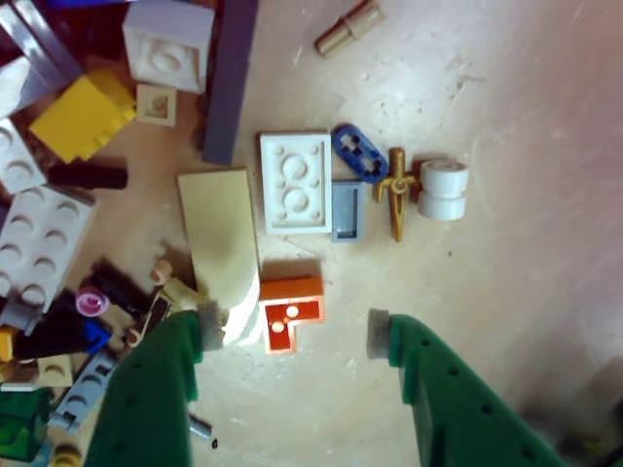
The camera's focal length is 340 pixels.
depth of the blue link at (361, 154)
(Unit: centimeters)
Somewhere near 15.2 centimeters.

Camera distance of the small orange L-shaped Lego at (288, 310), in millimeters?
I'd say 165 millimeters.

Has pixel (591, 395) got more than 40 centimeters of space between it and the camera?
No

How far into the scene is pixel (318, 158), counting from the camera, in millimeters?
Its depth is about 146 millimeters.

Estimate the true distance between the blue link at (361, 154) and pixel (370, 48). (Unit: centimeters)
4.3 centimeters

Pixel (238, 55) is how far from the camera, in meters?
Roughly 0.130 meters.

